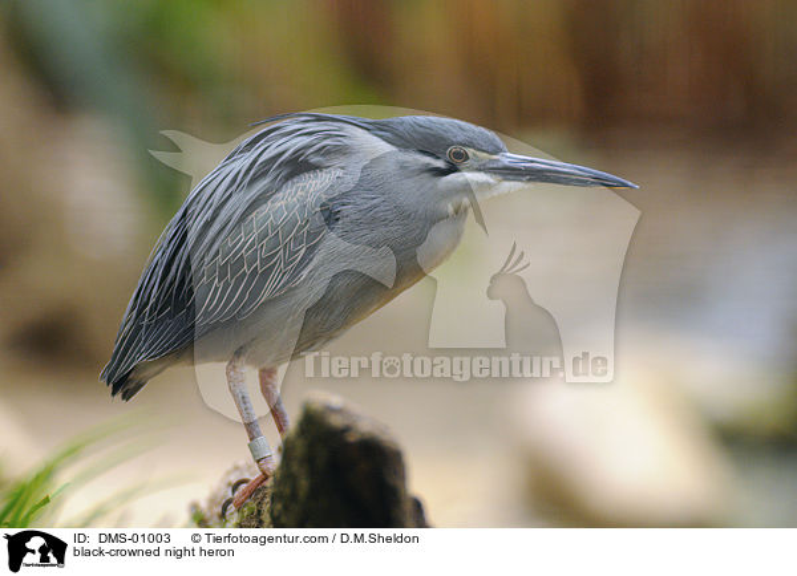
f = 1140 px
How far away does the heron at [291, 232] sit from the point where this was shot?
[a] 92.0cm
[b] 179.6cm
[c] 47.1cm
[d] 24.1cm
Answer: c
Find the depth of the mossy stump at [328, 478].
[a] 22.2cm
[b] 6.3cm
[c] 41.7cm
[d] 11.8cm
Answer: c
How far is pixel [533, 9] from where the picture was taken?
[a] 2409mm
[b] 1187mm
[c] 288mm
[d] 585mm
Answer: d
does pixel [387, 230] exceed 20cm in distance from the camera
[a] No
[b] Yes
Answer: b
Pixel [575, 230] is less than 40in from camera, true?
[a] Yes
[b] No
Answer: a
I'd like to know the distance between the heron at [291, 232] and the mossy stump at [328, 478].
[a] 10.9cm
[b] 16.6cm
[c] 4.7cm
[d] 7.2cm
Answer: a
